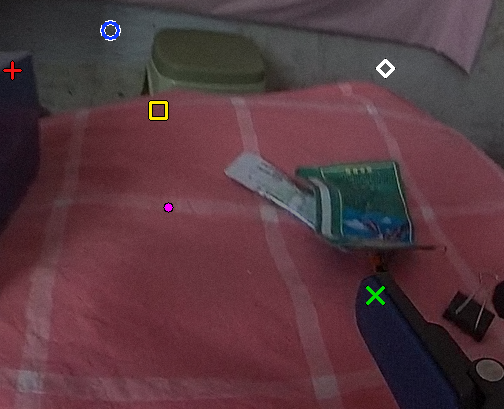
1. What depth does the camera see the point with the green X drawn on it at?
roughly 0.105 m
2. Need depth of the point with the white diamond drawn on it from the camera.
roughly 1.105 m
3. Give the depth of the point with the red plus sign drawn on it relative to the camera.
roughly 0.165 m
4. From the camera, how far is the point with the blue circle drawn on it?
roughly 0.897 m
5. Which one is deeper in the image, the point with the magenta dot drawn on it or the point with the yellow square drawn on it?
the point with the yellow square drawn on it
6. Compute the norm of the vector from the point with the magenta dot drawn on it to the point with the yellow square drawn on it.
roughly 0.086 m
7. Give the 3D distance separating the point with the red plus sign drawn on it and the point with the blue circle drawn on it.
roughly 0.836 m
